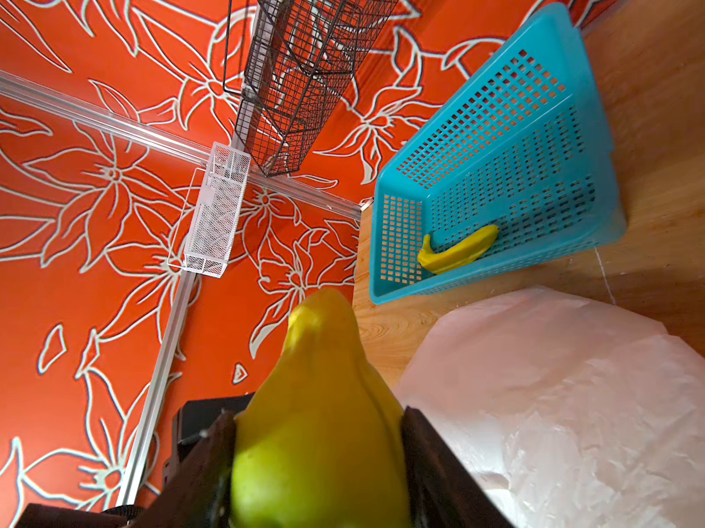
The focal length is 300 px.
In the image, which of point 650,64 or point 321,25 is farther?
point 321,25

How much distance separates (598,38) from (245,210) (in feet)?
2.355

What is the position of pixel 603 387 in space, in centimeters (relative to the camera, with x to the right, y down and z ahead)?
(16.7, 7.8, 22.2)

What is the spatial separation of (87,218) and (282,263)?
0.451 m

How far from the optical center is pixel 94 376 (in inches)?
21.50

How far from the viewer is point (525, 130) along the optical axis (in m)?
0.447

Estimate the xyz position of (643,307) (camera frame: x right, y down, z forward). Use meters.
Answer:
(0.262, 0.036, 0.301)

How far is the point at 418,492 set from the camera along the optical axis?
82 mm

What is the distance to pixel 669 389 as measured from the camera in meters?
0.203

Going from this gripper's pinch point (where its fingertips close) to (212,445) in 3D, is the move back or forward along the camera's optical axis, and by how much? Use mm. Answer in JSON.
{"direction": "back", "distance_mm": 21}

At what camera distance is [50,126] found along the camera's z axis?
0.594 metres

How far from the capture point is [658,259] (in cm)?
30.0

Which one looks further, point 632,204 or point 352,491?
point 632,204

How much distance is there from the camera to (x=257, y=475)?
0.076 m

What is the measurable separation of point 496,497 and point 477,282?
0.280m

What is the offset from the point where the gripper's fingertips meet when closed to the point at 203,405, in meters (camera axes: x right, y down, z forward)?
(-0.075, 0.028, 0.069)

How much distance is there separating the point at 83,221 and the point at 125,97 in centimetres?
27.3

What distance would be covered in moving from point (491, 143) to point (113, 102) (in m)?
0.785

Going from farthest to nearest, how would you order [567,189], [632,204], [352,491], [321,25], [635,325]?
1. [321,25]
2. [567,189]
3. [632,204]
4. [635,325]
5. [352,491]

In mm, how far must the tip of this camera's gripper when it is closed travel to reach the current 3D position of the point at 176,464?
119

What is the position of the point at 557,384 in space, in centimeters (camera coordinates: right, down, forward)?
(14.6, 8.2, 23.5)

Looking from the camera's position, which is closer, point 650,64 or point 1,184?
point 650,64

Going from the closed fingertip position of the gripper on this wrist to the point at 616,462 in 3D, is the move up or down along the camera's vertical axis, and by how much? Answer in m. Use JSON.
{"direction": "down", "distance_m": 0.060}

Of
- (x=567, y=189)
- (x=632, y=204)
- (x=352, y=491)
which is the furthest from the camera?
(x=567, y=189)

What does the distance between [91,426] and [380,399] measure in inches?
28.34

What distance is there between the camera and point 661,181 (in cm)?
31.0

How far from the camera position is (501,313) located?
0.315 m
